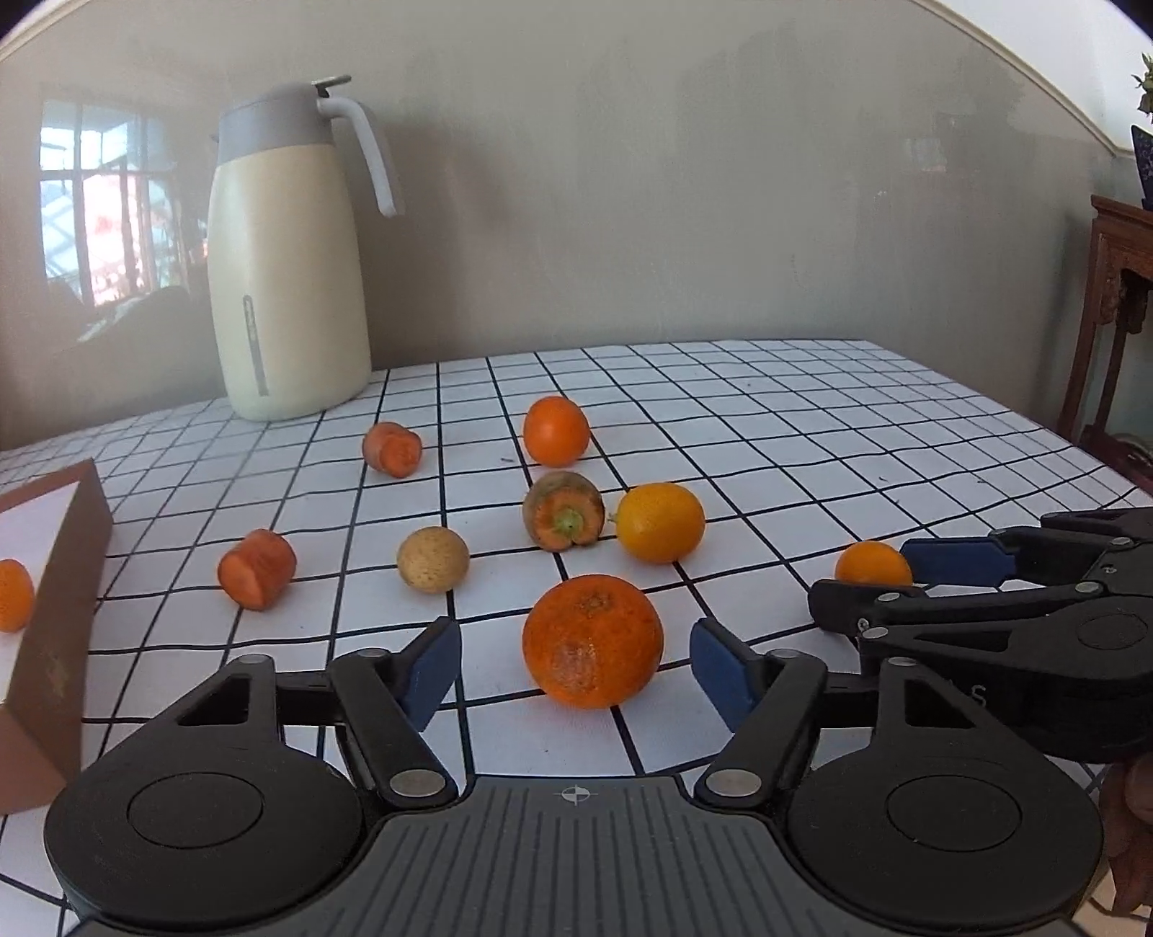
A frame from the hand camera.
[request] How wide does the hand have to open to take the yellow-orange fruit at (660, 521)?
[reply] 3.8 cm
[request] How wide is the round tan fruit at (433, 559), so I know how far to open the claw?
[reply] 3.0 cm
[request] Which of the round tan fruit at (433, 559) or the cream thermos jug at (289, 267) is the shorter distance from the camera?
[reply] The round tan fruit
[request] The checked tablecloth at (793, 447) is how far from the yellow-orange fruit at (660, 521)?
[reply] 16.2 cm
